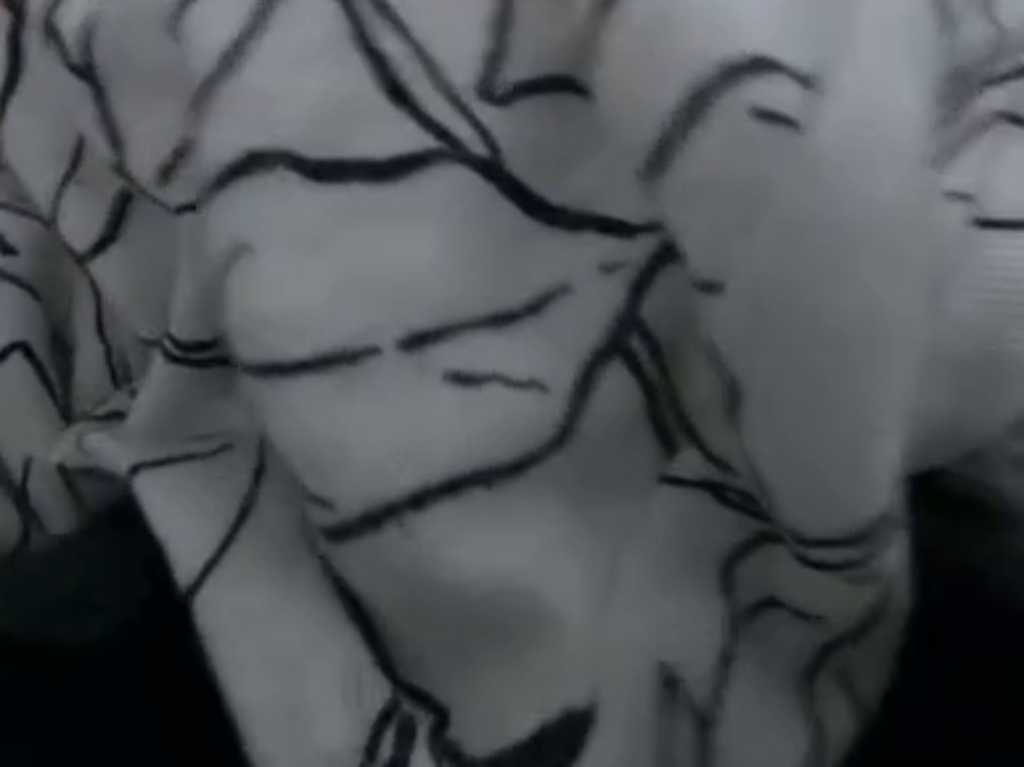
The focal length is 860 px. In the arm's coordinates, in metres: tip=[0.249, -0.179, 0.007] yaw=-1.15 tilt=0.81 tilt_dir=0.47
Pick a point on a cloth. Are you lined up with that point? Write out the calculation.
Cloth: pixel (514, 207)
Where the gripper would land if it went straight down: (524, 442)
Gap right in the image ≈ -0.002 m
Gap up in the image ≈ 0.008 m
Image right, in the arm's axes = (cos(yaw), sin(yaw)) = (cos(-1.15), sin(-1.15)) = (0.408, -0.913)
Image up, in the arm's axes = (-sin(yaw), cos(yaw)) = (0.913, 0.408)
Move = gap right * image right + gap up * image up = -0.002 * (0.408, -0.913) + 0.008 * (0.913, 0.408) = (0.006, 0.005) m
Target = tip + move = (0.249, -0.179) + (0.006, 0.005) = (0.255, -0.174) m
Distance to move = sqrt(0.006^2 + 0.005^2) = 0.008 m
Lined up (within 0.02 m)? 0.008 < 0.02, so yes
